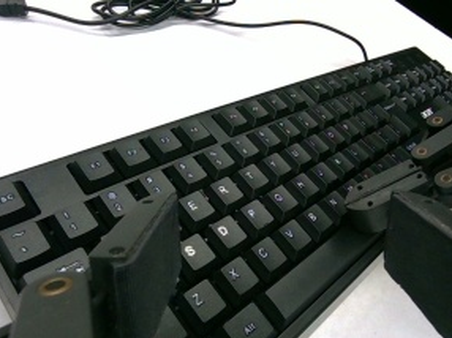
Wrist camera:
How far should the jaws open to grab the space bar (cm)? Format: JSON Answer: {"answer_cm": 1.6}
i need the depth for the keyboard
(Unit: cm) Format: JSON Answer: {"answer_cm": 19.6}
Camera distance of the space bar (cm)? Format: JSON Answer: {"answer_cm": 15.2}
